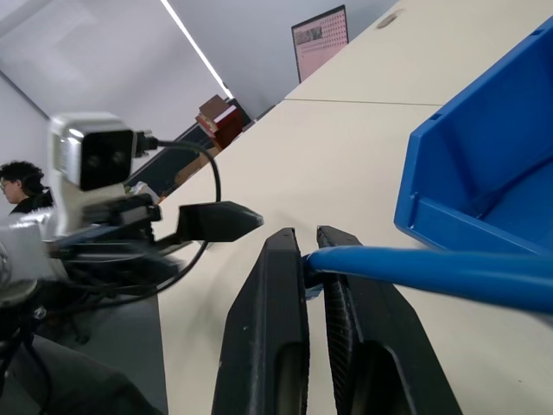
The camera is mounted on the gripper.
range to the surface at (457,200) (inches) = 7.7
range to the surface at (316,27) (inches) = 34.9
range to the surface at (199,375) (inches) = 10.6
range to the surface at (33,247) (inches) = 9.3
